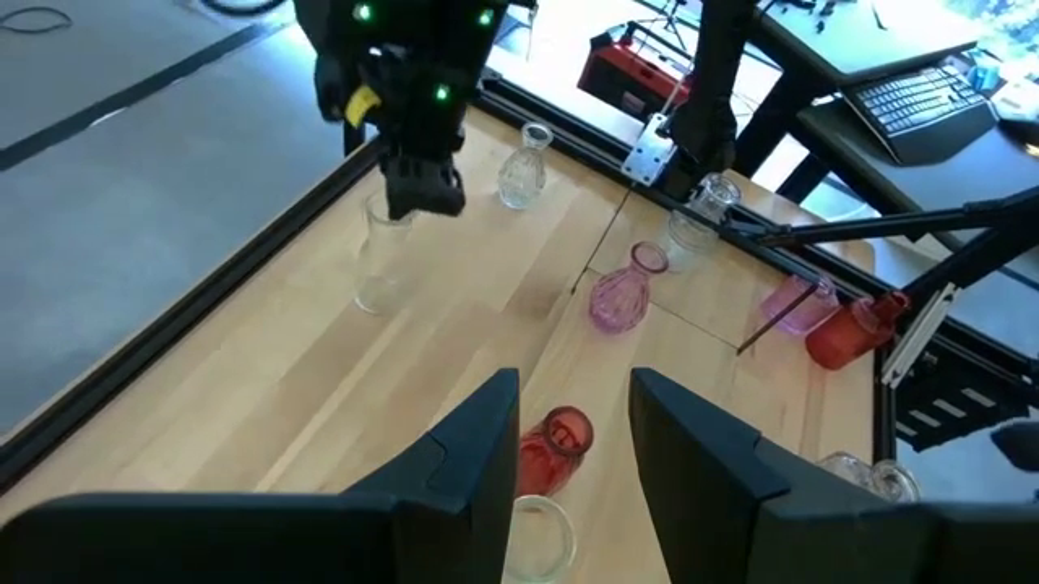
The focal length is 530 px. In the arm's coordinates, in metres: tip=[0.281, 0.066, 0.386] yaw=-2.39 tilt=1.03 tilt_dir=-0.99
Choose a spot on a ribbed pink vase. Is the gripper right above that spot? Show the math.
Ribbed pink vase: at (619, 307)
Spot straight below the gripper: below the image
Gap right in the image ~ 0.172 m
Gap up in the image ~ 0.268 m
Image right, in the arm's axes = (cos(yaw), sin(yaw)) = (cos(-2.39), sin(-2.39)) = (-0.731, -0.683)
Image up, in the arm's axes = (-sin(yaw), cos(yaw)) = (0.683, -0.731)
Move = gap right * image right + gap up * image up = 0.172 * (-0.731, -0.683) + 0.268 * (0.683, -0.731) = (0.057, -0.313) m
Target = tip + move = (0.281, 0.066) + (0.057, -0.313) = (0.338, -0.247) m
Length of the move = sqrt(0.057**2 + (-0.313)**2) = 0.318 m
Lined up (within 0.02 m)? 0.318 >= 0.02, so no
